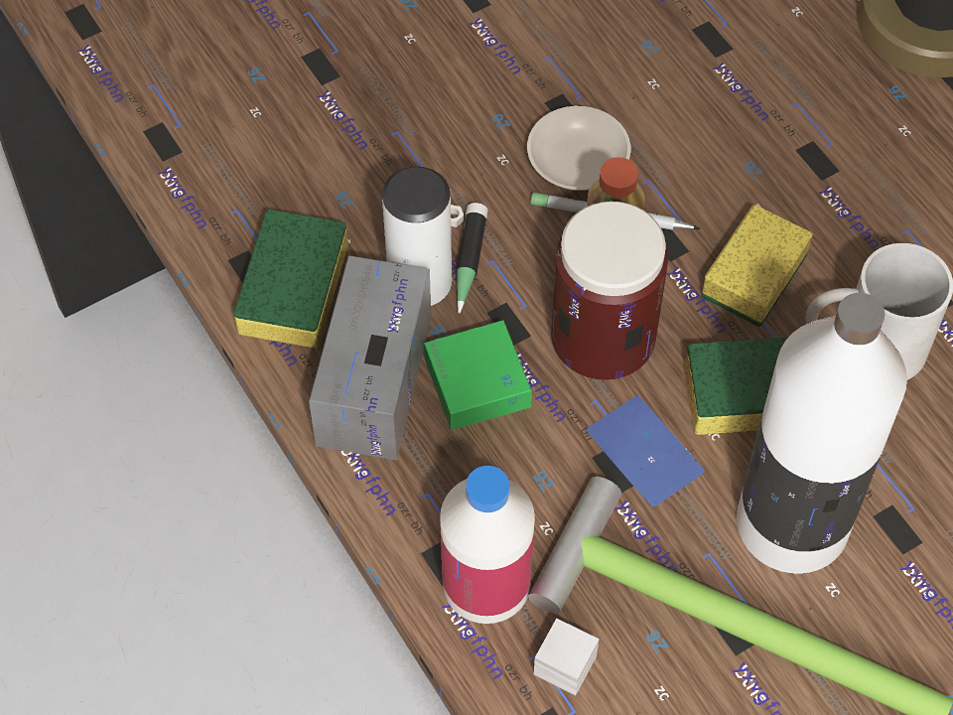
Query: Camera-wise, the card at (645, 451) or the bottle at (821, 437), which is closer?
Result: The bottle.
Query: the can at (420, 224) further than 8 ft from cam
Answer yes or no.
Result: No.
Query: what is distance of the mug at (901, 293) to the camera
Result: 5.2 ft.
